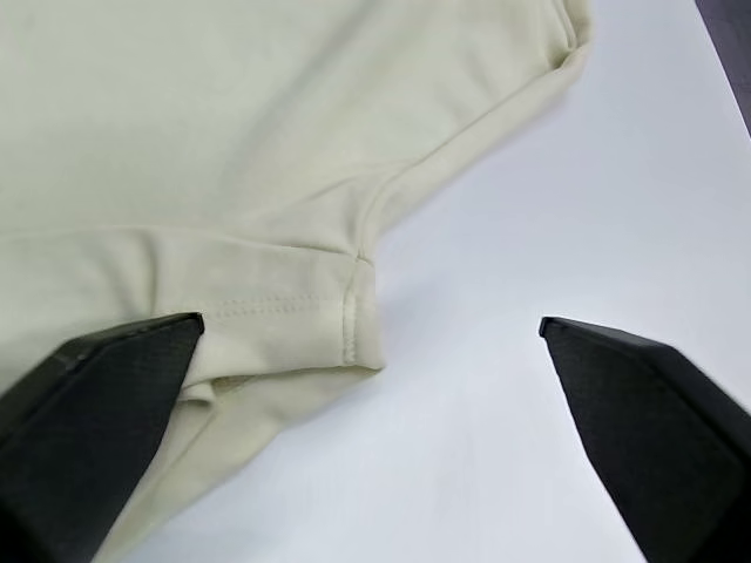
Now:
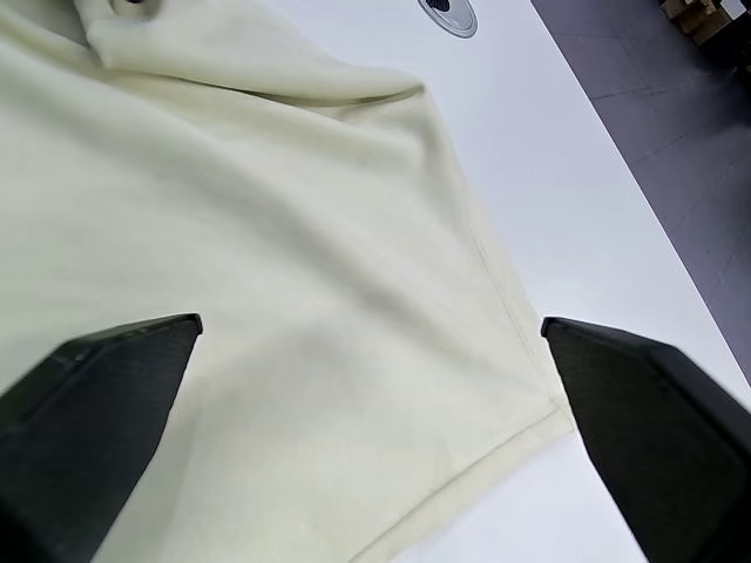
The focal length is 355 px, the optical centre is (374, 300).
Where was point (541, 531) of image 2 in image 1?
hidden
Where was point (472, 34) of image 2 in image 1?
out of view
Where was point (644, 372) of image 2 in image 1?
on the gripper
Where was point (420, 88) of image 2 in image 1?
out of view
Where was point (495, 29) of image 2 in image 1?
out of view
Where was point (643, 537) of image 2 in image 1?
on the gripper
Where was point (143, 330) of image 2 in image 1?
on the gripper
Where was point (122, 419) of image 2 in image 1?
on the gripper
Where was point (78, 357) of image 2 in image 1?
on the gripper
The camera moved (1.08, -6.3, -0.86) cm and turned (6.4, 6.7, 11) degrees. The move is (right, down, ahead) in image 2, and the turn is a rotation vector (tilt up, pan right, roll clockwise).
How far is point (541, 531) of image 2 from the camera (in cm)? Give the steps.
Match in image 1: hidden, so can't triangulate
Estimated depth ≈ 15.8 cm
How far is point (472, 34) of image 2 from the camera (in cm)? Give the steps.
Match in image 1: out of view, so can't triangulate
Estimated depth ≈ 26.4 cm
